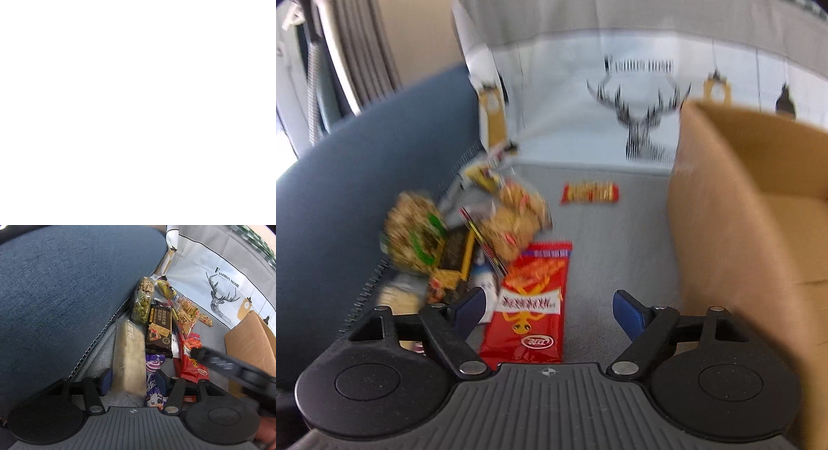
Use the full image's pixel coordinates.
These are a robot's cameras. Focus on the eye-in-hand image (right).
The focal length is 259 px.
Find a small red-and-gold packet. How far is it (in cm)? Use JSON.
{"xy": [589, 193], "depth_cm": 29.9}
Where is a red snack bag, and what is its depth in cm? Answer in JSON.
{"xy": [531, 304], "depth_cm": 19.4}
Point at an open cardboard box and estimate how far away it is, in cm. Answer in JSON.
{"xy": [734, 221], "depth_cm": 11.1}
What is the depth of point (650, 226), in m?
0.256
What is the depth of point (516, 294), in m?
0.202
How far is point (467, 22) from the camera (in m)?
0.344
